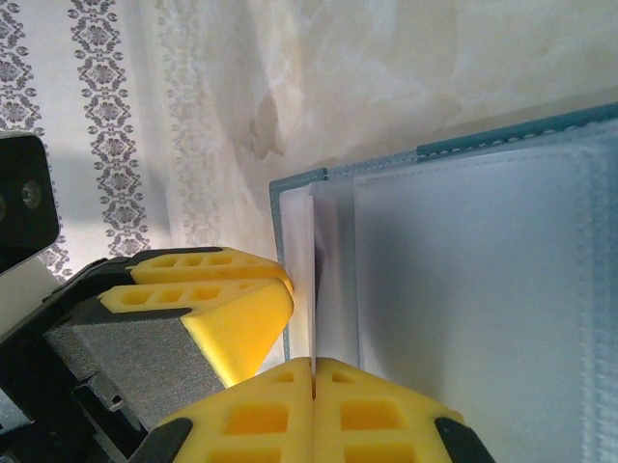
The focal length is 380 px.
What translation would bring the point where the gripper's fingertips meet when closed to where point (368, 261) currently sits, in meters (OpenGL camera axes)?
(0.017, 0.028, -0.018)

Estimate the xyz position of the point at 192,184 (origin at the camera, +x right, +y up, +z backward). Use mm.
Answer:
(-117, 51, -382)

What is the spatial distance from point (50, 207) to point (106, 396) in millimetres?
77

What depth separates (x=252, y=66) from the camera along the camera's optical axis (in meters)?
0.18

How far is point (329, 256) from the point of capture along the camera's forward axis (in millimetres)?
129

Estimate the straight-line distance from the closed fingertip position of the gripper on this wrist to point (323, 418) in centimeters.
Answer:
3.0

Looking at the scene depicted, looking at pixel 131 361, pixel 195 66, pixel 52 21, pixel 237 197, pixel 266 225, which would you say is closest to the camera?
pixel 131 361

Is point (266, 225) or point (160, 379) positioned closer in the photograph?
point (160, 379)

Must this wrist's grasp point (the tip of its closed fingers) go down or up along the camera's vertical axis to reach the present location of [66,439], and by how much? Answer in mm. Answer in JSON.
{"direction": "down", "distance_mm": 30}

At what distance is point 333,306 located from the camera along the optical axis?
131mm

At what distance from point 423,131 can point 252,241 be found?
0.491 ft

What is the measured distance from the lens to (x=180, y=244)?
56.5 cm

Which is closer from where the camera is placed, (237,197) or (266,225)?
(266,225)

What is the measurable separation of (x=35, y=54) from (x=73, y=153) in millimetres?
156

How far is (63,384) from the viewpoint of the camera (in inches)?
4.88

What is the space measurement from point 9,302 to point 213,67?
0.18m

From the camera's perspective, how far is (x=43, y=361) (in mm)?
119

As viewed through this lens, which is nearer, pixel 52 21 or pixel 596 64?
pixel 596 64

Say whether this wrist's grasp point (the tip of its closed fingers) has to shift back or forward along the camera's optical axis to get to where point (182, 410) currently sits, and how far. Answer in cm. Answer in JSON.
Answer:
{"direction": "back", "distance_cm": 2.7}

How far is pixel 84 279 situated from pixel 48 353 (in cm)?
3.5

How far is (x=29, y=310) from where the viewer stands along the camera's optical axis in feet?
0.45

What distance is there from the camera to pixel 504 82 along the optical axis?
6.6 cm

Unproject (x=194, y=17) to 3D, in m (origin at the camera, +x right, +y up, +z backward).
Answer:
(-0.082, 0.156, -0.269)

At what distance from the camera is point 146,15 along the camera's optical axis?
544mm

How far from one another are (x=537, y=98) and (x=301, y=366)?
0.224 ft

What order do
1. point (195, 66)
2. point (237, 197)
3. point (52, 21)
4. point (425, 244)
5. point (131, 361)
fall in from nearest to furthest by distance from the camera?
point (425, 244), point (131, 361), point (237, 197), point (195, 66), point (52, 21)

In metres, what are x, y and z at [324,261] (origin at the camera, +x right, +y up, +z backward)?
(0.005, -0.009, -0.131)
